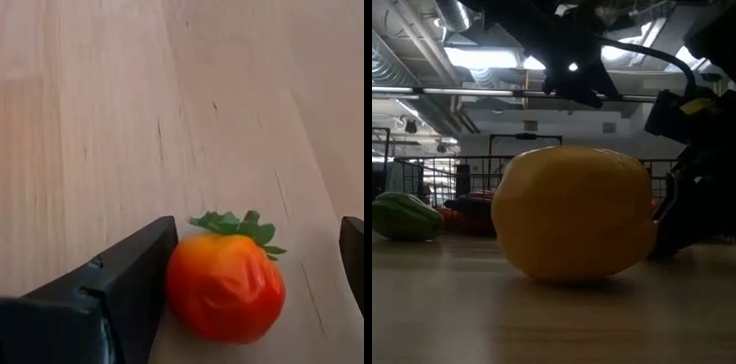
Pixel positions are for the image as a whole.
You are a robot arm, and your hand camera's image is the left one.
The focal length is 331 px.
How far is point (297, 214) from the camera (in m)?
0.121
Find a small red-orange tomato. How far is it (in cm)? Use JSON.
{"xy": [226, 286], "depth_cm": 8.1}
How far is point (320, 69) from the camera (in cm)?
15.0
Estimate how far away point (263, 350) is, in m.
0.103
